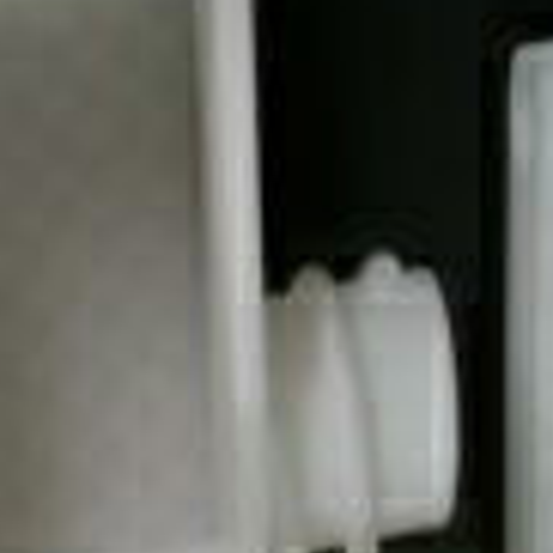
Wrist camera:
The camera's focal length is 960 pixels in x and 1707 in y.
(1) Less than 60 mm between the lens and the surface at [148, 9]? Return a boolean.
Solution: False
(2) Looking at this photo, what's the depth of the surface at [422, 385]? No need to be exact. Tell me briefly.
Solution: Looks like 125 mm.
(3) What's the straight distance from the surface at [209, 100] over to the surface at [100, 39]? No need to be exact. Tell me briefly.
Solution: Around 26 mm.
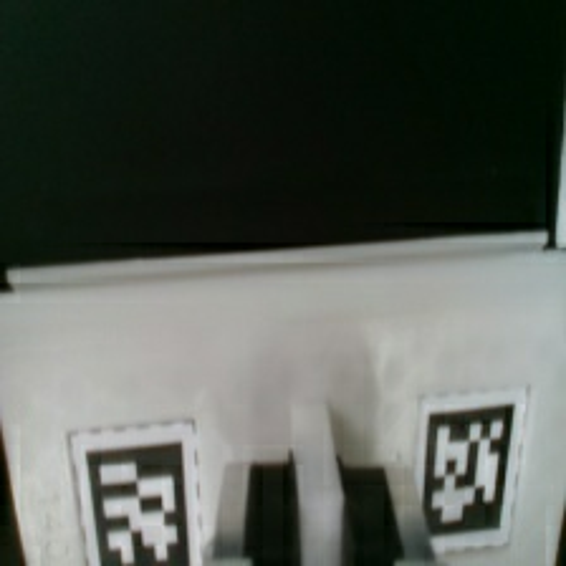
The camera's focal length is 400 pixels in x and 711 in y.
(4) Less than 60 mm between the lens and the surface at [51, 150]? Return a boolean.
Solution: False
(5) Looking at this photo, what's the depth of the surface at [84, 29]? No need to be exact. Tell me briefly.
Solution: Looks like 92 mm.
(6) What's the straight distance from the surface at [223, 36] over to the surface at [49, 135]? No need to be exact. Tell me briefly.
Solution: Around 44 mm.
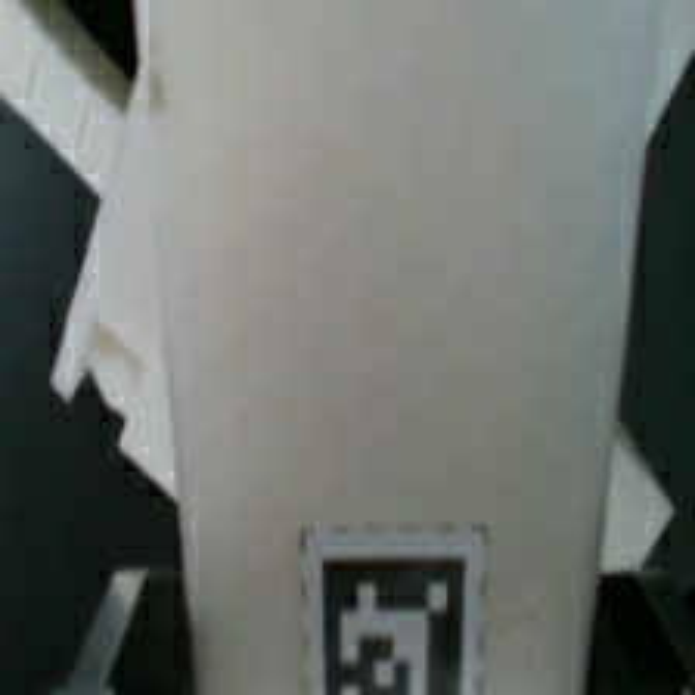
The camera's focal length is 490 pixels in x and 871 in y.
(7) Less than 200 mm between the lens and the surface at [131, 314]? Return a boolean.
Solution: True
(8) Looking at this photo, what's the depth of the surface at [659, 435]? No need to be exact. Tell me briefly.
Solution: Looks like 261 mm.
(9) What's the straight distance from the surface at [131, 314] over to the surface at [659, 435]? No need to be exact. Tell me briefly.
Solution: Around 266 mm.
